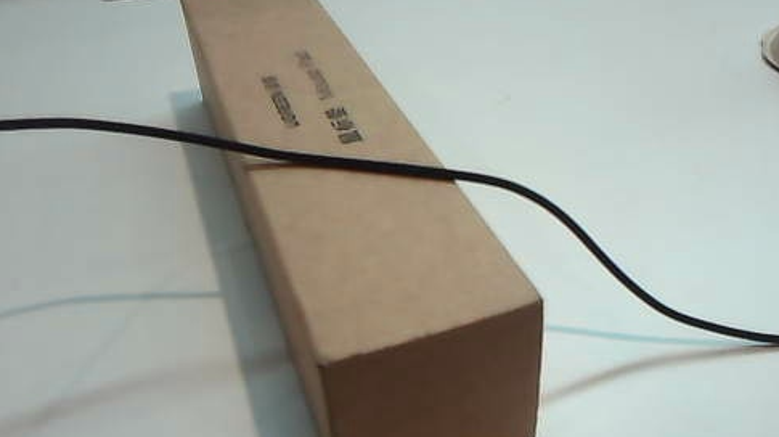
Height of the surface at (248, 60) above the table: 3 inches
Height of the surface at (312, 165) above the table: 3 inches
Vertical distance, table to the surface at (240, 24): 3 inches
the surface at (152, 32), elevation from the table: 0 inches
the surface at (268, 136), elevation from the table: 3 inches
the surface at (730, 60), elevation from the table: 0 inches
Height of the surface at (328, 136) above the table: 3 inches
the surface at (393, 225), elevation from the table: 3 inches
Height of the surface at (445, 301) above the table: 3 inches
